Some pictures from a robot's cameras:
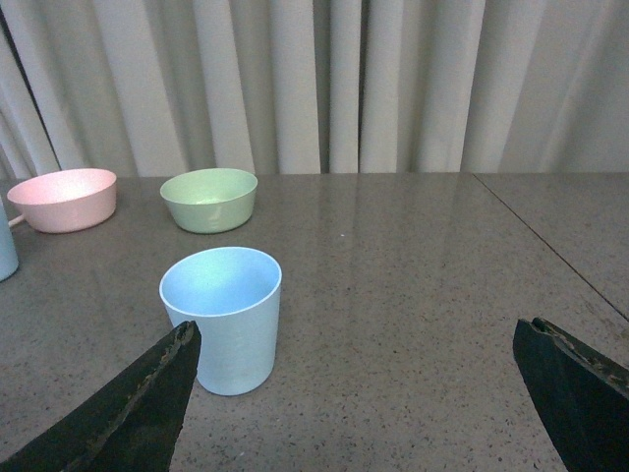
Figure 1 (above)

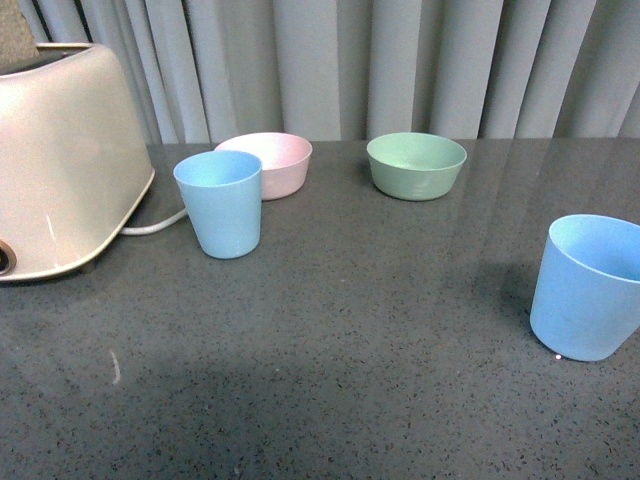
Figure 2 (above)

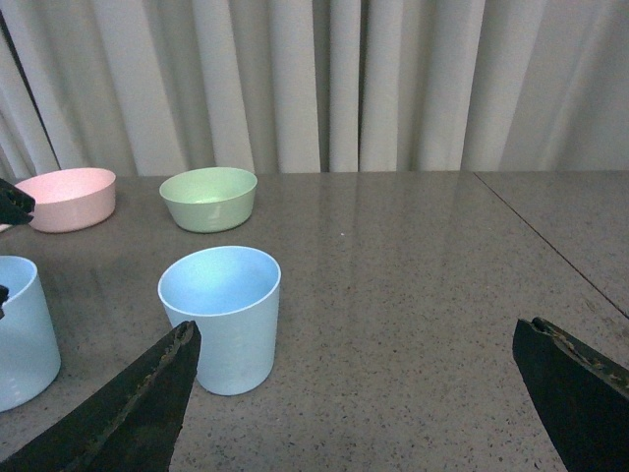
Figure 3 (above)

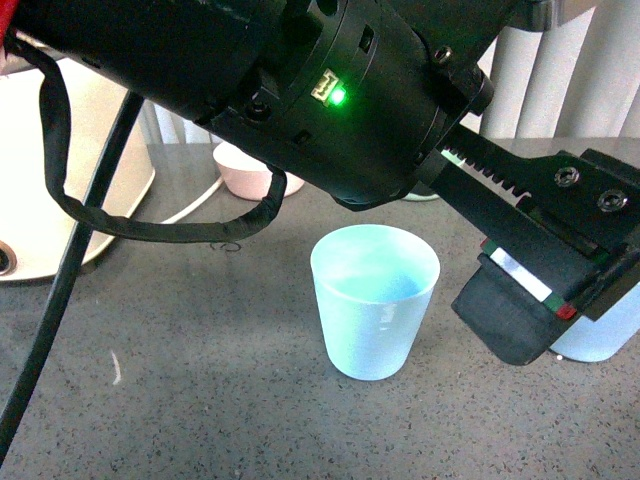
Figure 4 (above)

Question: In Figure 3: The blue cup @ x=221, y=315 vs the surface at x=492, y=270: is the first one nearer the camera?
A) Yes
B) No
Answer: A

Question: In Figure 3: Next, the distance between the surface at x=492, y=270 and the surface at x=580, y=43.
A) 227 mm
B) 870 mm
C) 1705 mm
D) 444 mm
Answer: D

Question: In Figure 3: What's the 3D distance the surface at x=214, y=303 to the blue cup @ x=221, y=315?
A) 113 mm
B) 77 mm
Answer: B

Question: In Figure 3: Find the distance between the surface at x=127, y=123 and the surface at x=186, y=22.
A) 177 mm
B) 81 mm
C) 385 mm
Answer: A

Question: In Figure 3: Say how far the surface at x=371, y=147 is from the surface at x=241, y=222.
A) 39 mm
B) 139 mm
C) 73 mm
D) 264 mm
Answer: D

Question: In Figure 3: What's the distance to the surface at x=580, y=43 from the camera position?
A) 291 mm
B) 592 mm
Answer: B

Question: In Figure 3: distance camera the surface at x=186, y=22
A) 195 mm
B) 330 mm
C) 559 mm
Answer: C

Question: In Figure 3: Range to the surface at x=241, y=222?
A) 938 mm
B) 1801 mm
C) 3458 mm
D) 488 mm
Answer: D

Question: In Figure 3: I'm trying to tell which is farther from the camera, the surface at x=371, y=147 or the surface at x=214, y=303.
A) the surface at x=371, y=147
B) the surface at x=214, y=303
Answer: A

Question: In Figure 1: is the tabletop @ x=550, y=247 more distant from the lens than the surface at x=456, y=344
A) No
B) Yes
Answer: B

